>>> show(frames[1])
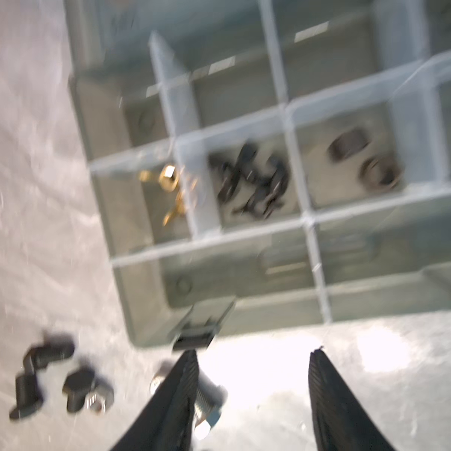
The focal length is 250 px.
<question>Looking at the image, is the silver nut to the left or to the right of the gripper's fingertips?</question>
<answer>Left.</answer>
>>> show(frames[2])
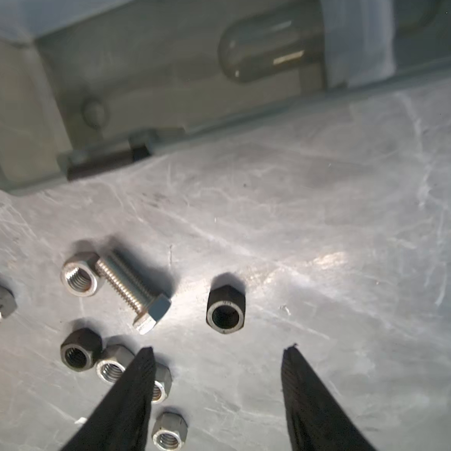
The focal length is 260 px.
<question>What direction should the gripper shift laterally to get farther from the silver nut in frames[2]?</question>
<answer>Right.</answer>
